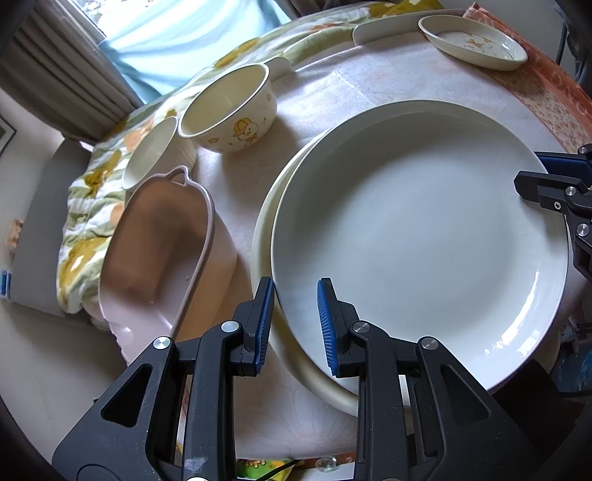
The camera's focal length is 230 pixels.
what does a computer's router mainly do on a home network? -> passes data between devices and the internet
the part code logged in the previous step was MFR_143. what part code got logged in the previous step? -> the part code logged was MFR_143.
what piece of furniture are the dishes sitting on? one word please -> table
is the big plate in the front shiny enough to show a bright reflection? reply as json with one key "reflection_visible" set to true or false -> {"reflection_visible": true}
Is the larger cream plate seen at (x=261, y=237) set back farther from the camera than the surface at (x=240, y=127)? (yes/no) -> No.
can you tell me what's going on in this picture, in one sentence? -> black grippers are around a big white plate over a cloth-covered table that also has a pinkish container, some cream bowls and a small printed plate on it.
